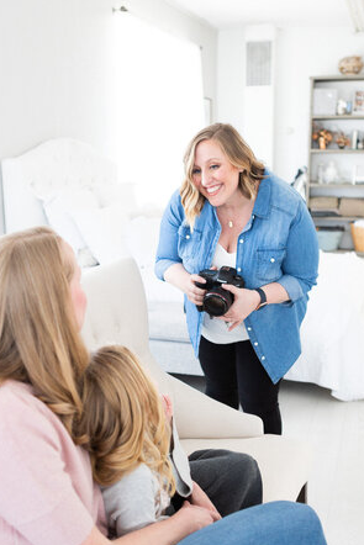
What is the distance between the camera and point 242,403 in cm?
207

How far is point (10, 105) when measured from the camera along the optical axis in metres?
3.41

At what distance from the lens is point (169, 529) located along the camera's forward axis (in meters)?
1.09

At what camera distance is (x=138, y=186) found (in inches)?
205

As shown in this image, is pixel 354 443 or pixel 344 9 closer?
pixel 354 443

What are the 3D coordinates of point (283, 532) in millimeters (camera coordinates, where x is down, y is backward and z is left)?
(432, -1080, -168)

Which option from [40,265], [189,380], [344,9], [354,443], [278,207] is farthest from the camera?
[344,9]

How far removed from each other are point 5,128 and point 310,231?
2035 millimetres

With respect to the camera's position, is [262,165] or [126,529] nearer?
[126,529]

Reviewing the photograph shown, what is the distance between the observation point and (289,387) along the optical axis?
11.0 feet

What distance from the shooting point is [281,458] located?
1.75 m

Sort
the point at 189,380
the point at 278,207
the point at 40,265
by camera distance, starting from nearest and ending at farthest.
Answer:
the point at 40,265 → the point at 278,207 → the point at 189,380

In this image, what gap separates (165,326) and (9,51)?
5.21 feet

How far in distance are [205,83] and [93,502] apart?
624 cm

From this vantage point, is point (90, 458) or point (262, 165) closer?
point (90, 458)

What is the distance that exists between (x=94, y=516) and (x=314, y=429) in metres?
1.95

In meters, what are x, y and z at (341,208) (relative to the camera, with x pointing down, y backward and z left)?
(-0.67, -7.00, -1.68)

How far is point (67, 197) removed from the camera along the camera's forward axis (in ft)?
11.6

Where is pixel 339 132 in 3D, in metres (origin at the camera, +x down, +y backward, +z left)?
(-1.49, -7.10, -1.69)

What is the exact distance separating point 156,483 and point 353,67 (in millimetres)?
6362

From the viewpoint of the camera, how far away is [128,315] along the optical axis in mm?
1956

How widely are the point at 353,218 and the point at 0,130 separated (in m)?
4.57

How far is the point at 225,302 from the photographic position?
5.85 ft
